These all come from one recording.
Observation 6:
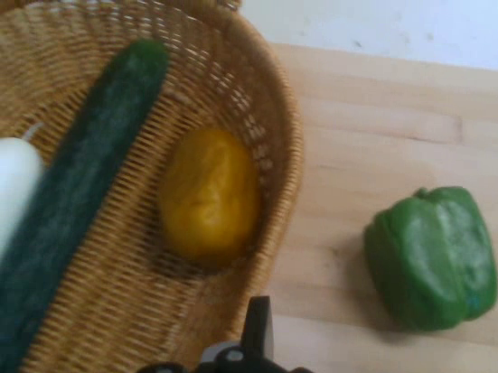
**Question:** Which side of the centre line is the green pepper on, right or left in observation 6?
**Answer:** Right.

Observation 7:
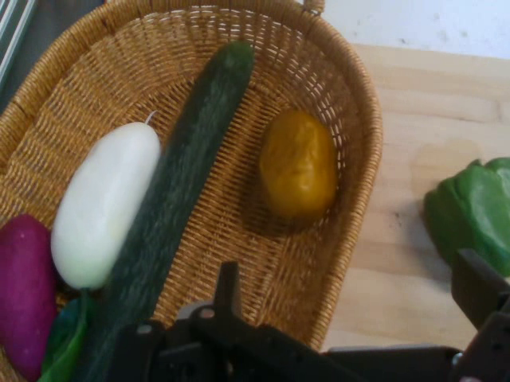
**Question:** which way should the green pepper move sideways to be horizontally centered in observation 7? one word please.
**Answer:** Right.

